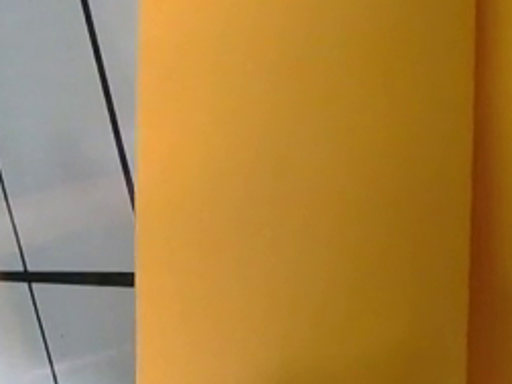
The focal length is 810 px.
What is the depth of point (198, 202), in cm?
9.8
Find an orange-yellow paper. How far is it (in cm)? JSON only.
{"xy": [307, 35], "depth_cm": 9.0}
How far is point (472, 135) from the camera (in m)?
0.10
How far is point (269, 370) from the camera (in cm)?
10.0
